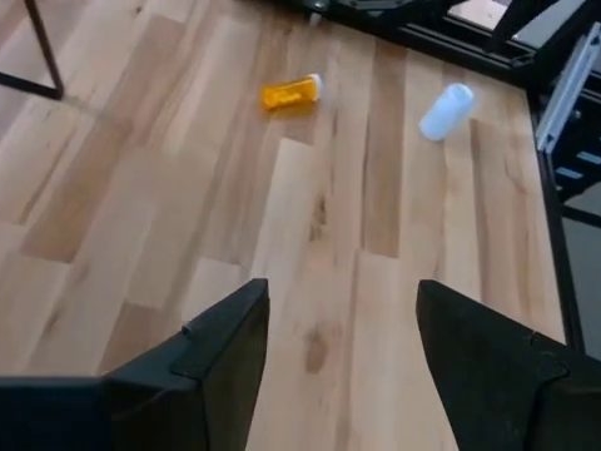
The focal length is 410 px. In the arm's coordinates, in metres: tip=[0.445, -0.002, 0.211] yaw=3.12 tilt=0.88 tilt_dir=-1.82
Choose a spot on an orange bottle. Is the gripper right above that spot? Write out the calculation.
Orange bottle: at (291, 93)
Going straight down, the gripper lands at: (250, 395)
Offset right in the image: about 0.017 m
Offset up in the image: about 0.291 m
Image right, in the arm's axes = (cos(yaw), sin(yaw)) = (cos(3.12), sin(3.12)) = (-1.000, 0.022)
Image up, in the arm's axes = (-sin(yaw), cos(yaw)) = (-0.022, -1.000)
Move = offset right * image right + offset up * image up = 0.017 * (-1.000, 0.022) + 0.291 * (-0.022, -1.000) = (-0.023, -0.291) m
Goal = tip + move = (0.445, -0.002) + (-0.023, -0.291) = (0.422, -0.293) m
Length of the move = sqrt((-0.023)^2 + (-0.291)^2) = 0.292 m
Lined up (within 0.02 m)? 0.292 >= 0.02, so no
